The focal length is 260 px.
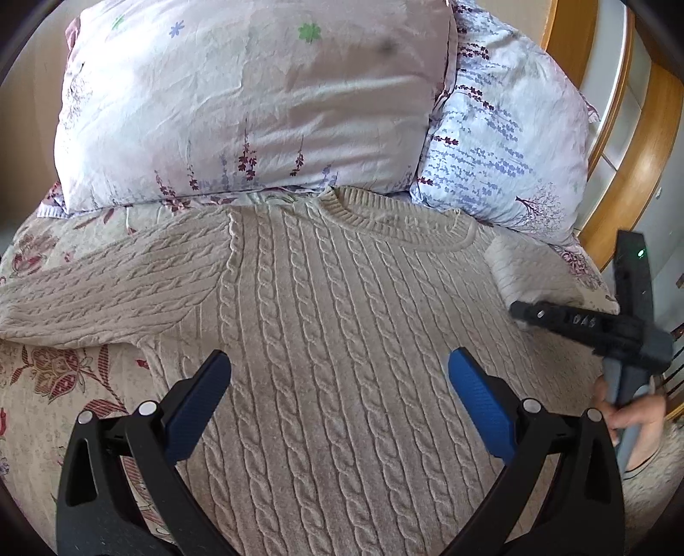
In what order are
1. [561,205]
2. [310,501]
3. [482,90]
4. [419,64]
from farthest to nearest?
1. [561,205]
2. [482,90]
3. [419,64]
4. [310,501]

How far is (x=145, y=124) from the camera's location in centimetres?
16.7

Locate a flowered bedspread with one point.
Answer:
[51,376]

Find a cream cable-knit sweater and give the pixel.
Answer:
[342,325]

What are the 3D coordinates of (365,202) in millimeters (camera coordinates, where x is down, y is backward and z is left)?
(-93, -307, -30)

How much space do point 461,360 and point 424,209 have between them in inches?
10.64

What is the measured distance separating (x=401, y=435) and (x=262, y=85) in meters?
0.296

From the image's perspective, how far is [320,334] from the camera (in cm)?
18.0

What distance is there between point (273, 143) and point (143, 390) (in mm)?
242

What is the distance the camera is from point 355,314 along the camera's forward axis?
198 millimetres

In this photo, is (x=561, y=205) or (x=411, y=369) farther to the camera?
(x=561, y=205)

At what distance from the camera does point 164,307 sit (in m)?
0.163

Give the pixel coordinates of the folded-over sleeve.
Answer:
(535,273)

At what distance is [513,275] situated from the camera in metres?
0.239

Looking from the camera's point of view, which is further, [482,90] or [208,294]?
[482,90]

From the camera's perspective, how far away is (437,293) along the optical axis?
0.756 ft

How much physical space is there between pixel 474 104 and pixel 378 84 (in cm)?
14.7

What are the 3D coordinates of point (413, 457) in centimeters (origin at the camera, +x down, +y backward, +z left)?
(10.9, -12.9, -4.4)

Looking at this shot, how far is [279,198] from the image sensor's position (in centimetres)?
29.2

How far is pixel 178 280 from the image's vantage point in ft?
0.598
